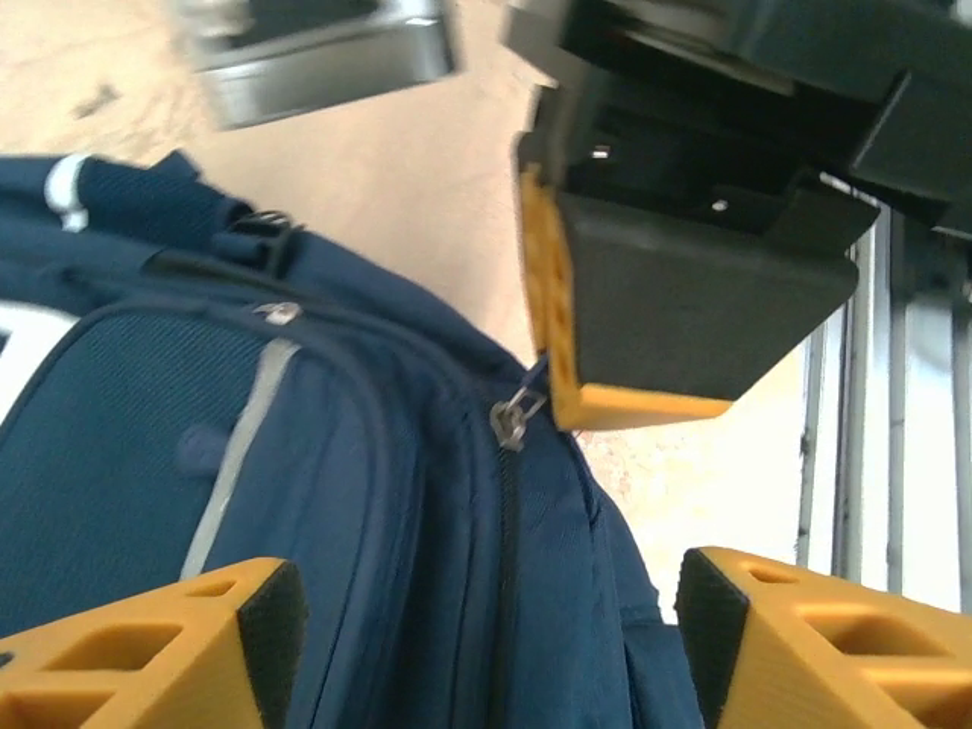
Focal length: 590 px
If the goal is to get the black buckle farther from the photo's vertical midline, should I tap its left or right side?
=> right
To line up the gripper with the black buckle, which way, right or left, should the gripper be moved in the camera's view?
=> left
